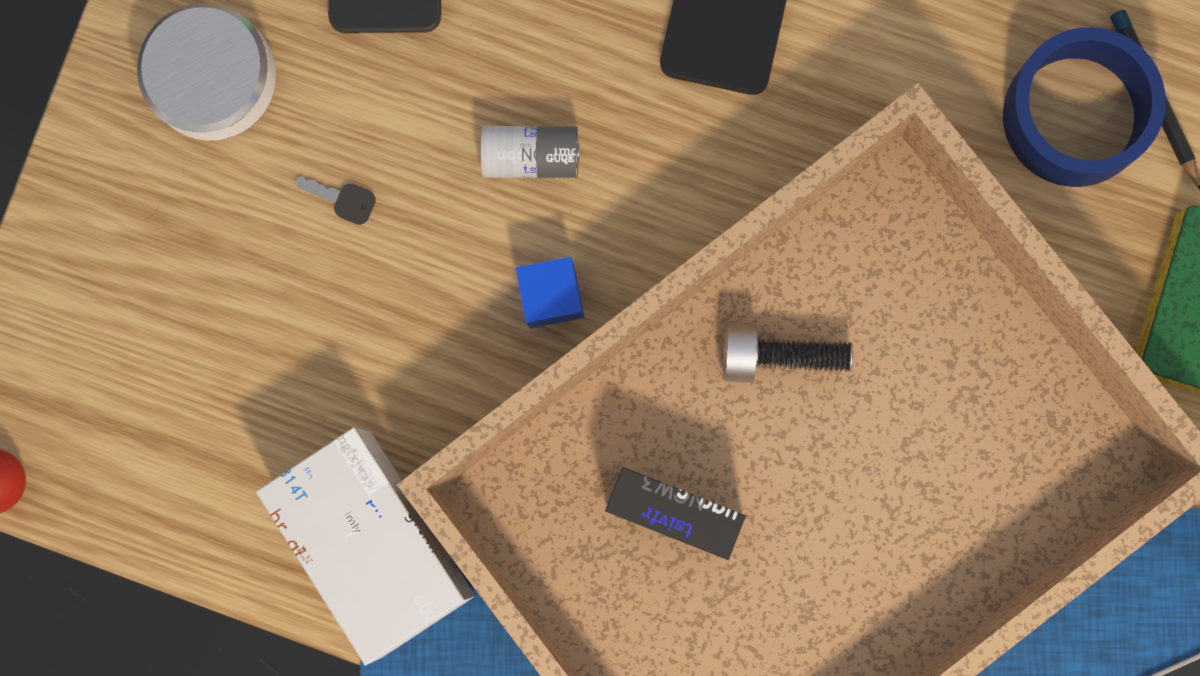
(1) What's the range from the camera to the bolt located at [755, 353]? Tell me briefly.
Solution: 3.9 ft or so.
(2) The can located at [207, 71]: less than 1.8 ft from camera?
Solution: No
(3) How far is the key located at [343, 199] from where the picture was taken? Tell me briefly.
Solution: About 4.1 ft from the camera.
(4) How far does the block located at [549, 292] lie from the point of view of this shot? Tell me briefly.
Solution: 4.0 ft.
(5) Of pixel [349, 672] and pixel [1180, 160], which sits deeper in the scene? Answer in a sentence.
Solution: The farther one is pixel [349, 672].
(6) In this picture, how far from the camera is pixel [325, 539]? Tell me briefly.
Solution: Somewhere near 3.9 ft.
